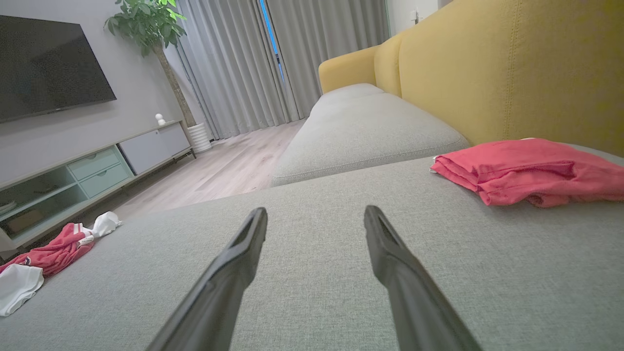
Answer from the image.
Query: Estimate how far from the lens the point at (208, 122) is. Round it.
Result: I'd estimate 391 cm.
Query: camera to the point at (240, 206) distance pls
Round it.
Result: Roughly 44 cm from the viewpoint.
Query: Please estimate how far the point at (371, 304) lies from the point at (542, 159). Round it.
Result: That's roughly 24 cm.
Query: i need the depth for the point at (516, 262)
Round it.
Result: That's 20 cm.
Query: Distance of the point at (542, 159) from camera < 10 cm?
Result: no
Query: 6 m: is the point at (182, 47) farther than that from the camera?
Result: no
